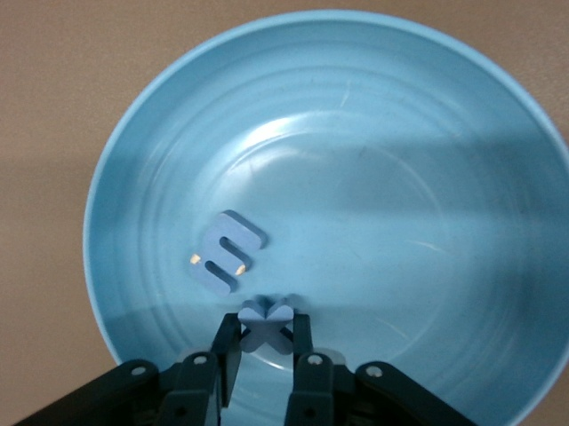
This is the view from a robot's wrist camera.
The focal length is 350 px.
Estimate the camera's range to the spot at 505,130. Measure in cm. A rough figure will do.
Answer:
12 centimeters.
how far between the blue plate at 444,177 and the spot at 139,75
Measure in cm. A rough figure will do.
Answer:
14 centimeters.
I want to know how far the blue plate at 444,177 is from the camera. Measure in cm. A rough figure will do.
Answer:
14 centimeters.
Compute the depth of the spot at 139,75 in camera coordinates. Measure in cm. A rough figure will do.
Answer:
15 centimeters.
